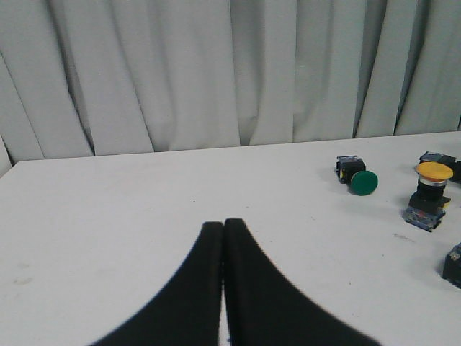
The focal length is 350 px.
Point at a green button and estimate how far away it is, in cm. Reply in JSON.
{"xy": [358, 178], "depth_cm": 52.2}
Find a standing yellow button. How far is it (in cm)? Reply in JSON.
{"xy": [430, 195], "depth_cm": 44.6}
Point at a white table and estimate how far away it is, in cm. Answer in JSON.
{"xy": [109, 217], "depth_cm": 52.8}
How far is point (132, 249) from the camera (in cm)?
46.2
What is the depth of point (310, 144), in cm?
69.9
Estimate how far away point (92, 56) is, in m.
0.587
